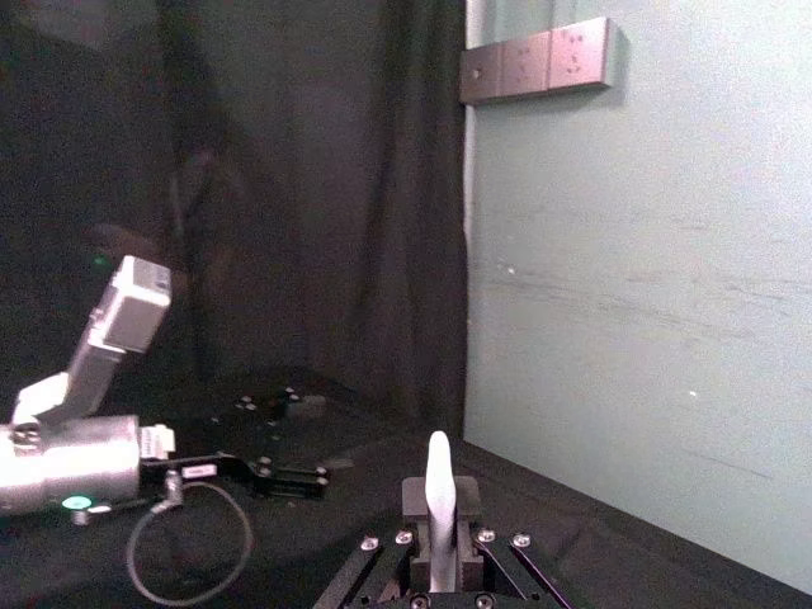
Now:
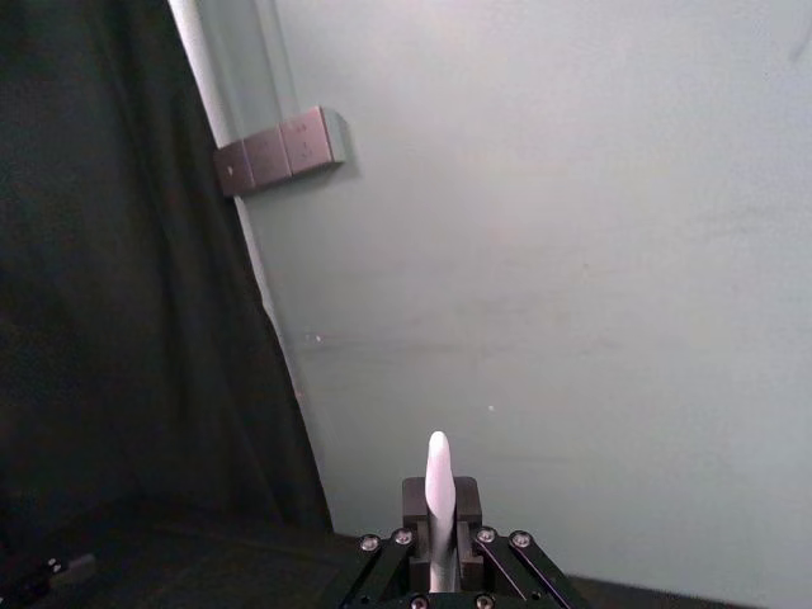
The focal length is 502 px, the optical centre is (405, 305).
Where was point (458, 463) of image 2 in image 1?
[628, 440]
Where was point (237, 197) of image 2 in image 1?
[470, 105]
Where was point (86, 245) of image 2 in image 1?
[326, 116]
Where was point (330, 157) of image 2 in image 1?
[600, 78]
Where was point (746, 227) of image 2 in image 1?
out of view
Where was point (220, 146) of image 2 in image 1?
[470, 46]
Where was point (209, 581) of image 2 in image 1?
[389, 463]
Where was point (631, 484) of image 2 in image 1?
out of view
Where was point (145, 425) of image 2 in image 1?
[327, 305]
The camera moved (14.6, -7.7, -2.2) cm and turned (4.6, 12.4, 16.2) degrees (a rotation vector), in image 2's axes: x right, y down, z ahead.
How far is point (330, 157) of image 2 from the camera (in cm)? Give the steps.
In image 1: (600, 78)
Lens distortion: small
With the camera's turn undone = (600, 78) rotated by (-4.6, -12.4, -16.2) degrees = (421, 106)
Parallax in x = 421 - 330 = 91 px
Pixels from centre = 421 - 405 = 16 px
Depth = (focal length * move right - pixels from centre * move ahead) / parallax = (502 * 14.6 - 16 * (-2.2)) / 91 = (7329.2 - (-35.2)) / 91 = 7364.4 / 91 = 80.9 cm
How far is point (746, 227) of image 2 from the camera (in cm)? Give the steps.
In image 1: out of view, so can't triangulate
Depth by eye: about 59.2 cm
